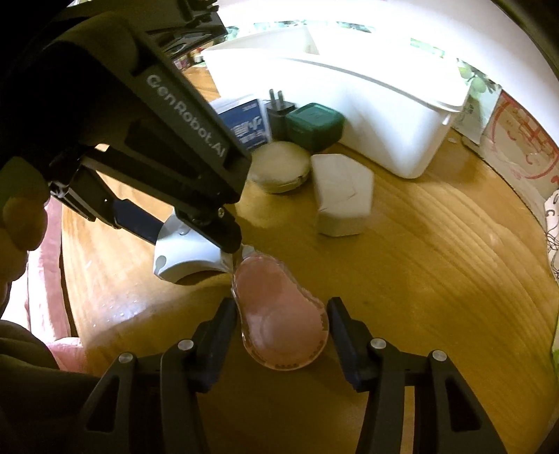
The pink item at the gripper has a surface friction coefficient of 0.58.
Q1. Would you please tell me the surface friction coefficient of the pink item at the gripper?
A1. The surface friction coefficient of the pink item is 0.58.

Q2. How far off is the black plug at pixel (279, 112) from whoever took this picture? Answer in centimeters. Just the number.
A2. 16.0

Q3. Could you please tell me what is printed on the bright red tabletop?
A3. The tabletop is not bright red; it is a brown wood-grain surface.

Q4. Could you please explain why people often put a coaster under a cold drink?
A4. A coaster catches the moisture from the glass so it doesn't mark the table.

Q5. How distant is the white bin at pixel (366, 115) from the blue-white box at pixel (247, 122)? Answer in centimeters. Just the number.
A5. 9.4

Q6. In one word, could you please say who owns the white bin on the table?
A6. Unknown

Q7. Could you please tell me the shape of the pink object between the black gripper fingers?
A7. Rounded, like a pear

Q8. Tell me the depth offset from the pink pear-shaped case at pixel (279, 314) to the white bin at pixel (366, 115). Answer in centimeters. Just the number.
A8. 3.0

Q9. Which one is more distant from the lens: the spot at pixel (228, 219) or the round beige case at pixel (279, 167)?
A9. round beige case at pixel (279, 167)

